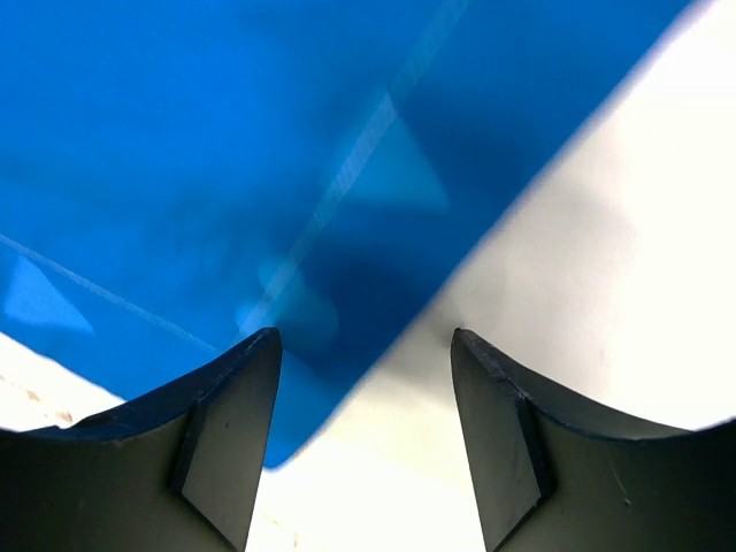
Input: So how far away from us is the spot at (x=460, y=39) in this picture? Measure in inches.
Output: 4.1 inches.
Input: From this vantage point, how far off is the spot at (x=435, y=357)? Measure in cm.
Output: 15.1 centimetres.
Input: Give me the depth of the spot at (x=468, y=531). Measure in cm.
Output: 19.5 centimetres.
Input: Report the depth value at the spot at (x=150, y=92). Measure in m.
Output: 0.118 metres.
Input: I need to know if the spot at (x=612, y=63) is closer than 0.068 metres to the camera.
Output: No.
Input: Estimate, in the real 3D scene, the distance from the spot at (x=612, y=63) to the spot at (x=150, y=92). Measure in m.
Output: 0.114 metres.
